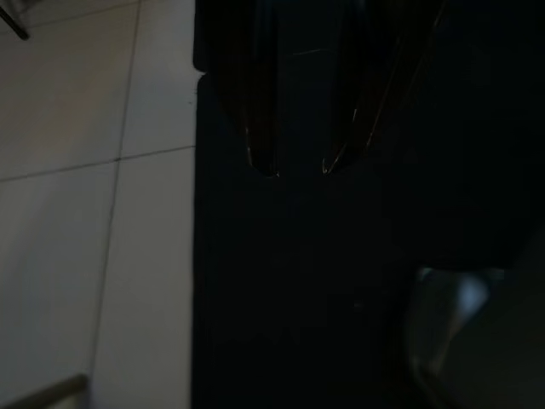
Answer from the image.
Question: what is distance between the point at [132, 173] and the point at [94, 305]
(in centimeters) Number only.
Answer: 31

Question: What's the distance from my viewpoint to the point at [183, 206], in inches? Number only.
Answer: 30

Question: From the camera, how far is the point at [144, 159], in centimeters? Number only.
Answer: 82

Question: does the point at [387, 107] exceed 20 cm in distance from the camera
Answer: Nope

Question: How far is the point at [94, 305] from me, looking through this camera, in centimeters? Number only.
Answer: 71

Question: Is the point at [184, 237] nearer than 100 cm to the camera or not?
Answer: Yep

